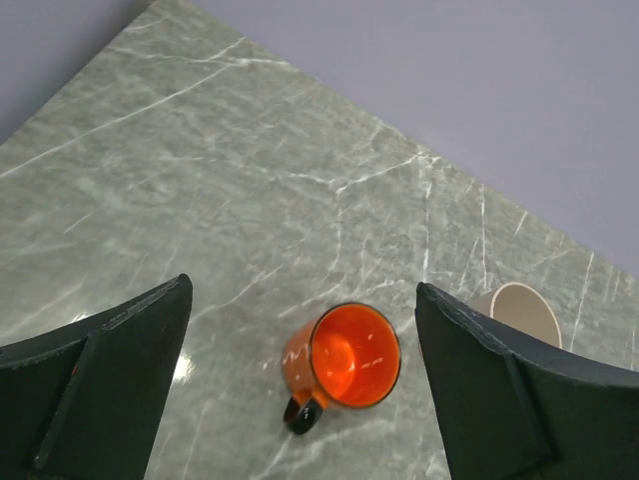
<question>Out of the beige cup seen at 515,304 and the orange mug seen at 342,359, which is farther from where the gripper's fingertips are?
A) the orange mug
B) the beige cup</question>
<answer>B</answer>
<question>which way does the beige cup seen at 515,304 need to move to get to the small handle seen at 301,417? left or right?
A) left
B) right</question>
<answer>A</answer>
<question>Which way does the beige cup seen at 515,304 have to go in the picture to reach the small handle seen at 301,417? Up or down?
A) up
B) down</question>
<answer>B</answer>
